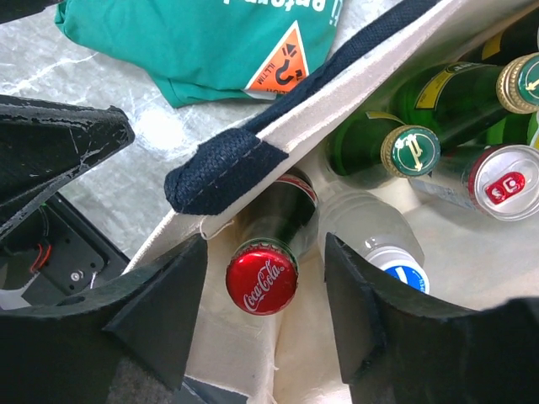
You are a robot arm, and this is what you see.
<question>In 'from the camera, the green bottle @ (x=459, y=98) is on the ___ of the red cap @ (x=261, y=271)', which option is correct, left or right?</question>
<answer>right</answer>
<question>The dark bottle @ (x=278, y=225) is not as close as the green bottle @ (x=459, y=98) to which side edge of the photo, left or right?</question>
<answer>right</answer>
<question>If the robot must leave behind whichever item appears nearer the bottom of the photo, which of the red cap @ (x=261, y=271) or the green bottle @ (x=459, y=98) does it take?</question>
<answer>the green bottle</answer>
